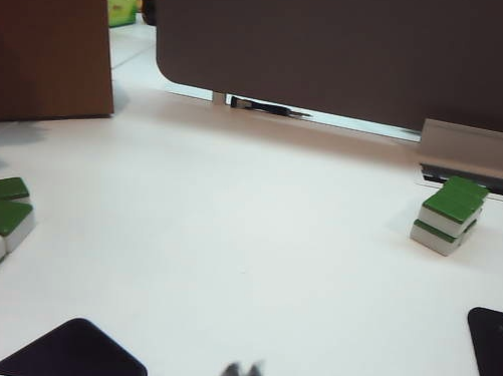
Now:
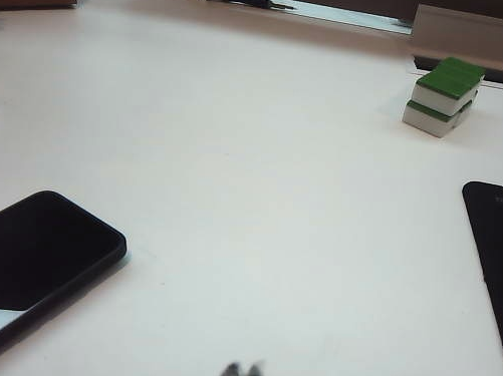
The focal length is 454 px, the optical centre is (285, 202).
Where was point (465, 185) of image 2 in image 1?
[470, 312]
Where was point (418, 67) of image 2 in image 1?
[425, 178]
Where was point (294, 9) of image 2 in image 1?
[311, 116]
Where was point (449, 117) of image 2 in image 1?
[454, 238]
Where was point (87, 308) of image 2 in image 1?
out of view
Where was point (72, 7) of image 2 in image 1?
[110, 116]
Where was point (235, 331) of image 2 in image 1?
out of view
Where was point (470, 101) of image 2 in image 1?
[474, 220]
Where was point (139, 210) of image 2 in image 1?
[160, 335]
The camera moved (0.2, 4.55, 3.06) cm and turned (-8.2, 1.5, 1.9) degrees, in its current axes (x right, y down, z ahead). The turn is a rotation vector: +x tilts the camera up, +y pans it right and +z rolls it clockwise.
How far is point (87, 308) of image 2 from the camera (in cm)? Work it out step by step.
Same point in image 1: out of view, so can't triangulate
Depth ≈ 23.9 cm
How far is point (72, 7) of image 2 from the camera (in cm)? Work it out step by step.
Same point in image 1: (110, 116)
Lens distortion: small
With the camera's turn undone = (110, 116) rotated by (8.2, -1.5, -1.9) degrees = (85, 51)
Shift in y = 51 - 7 = 44 px
Pixels from centre = 51 - 202 = -151 px
Depth = (focal length × move down - pixels from centre × move ahead) / shift = (454 × 4.55 - (-151) × 3.06) / 44 = (2065.7 - (-462.06)) / 44 = 2527.76 / 44 = 57.4 cm
